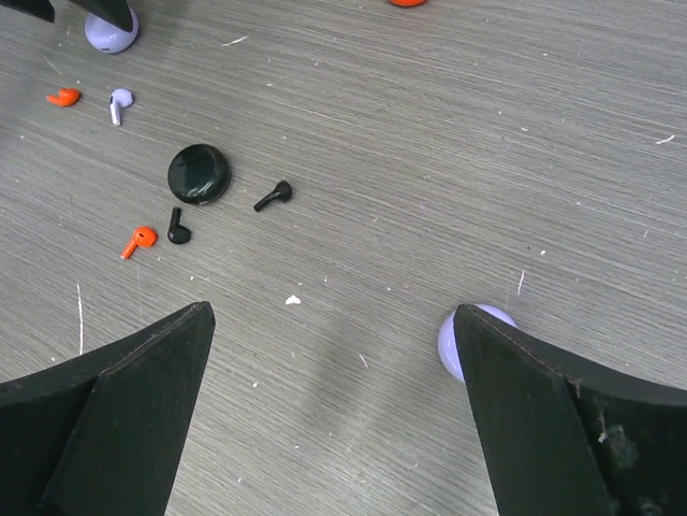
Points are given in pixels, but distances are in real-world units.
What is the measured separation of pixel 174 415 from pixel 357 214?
0.212 metres

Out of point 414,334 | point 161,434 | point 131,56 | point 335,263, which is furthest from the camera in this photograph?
point 131,56

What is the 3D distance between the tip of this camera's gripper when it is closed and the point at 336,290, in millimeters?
144

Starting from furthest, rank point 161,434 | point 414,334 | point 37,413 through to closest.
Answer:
point 414,334, point 161,434, point 37,413

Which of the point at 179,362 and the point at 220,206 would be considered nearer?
the point at 179,362

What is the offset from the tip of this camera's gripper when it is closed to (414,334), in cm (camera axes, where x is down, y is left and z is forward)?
(2.9, -5.3, 12.7)

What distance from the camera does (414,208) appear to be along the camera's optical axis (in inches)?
11.74

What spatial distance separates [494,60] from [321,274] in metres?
0.207

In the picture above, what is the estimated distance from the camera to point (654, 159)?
274mm

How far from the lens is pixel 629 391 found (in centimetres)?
7.1

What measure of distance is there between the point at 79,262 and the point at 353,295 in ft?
0.751

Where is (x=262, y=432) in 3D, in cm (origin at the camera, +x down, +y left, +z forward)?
(11.3, 5.0, 27.9)

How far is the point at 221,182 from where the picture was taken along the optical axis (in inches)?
12.57

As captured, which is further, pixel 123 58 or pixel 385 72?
pixel 123 58

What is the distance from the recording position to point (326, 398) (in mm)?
277

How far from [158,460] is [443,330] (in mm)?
188

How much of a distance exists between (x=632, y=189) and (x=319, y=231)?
21.0cm

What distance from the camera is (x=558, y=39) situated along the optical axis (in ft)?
1.015

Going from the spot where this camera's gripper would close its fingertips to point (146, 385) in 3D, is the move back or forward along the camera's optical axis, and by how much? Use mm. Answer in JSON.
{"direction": "back", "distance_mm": 48}

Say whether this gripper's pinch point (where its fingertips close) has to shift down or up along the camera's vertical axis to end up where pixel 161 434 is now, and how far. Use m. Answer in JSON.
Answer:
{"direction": "down", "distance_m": 0.027}

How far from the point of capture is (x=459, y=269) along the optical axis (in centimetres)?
28.1

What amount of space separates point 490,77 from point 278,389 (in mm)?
272

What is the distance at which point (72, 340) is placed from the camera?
32.5cm

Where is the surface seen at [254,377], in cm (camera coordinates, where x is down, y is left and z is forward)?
(7.9, 5.7, 28.9)

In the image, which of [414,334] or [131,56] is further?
[131,56]

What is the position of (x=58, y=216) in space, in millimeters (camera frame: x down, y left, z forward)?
(-40, 240, 359)

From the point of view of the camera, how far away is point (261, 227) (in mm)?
318
